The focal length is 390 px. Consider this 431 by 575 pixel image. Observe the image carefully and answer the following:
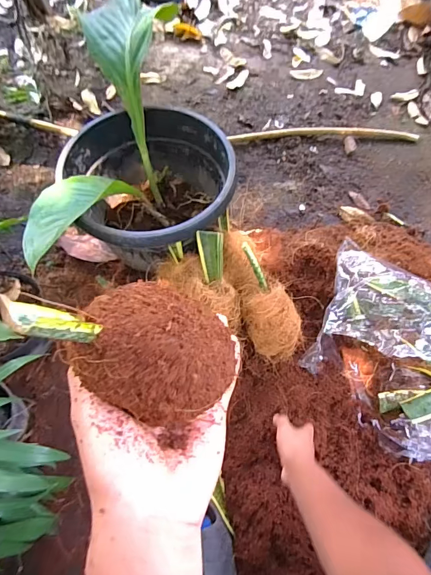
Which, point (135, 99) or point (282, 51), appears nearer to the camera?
point (135, 99)

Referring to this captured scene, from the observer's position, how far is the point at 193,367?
217mm

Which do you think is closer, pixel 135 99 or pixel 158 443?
pixel 158 443

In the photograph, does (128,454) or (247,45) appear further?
(247,45)

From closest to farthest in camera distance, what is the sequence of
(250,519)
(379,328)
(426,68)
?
(250,519) < (379,328) < (426,68)

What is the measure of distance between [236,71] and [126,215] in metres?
0.673

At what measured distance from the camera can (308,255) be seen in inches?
35.23

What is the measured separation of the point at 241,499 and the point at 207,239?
47.0 centimetres

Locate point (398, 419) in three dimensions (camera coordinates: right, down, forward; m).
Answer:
(0.351, 0.251, 0.694)

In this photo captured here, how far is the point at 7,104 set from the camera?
1.199 metres

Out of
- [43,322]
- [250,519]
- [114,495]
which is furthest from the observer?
[250,519]

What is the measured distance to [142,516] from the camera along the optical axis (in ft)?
0.704

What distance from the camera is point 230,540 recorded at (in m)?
0.655

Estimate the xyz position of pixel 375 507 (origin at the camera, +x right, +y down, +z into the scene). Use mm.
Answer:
(290, 396, 656)

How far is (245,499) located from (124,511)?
53.7 centimetres

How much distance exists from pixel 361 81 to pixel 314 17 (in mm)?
339

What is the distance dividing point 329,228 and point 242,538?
0.696m

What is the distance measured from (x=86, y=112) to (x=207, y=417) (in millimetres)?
1150

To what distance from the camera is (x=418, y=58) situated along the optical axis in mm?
1261

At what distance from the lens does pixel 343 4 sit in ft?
4.529

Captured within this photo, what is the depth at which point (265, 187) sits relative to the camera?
1.041 metres

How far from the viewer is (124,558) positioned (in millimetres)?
207

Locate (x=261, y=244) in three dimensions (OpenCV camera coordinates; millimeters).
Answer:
(119, -103, 948)
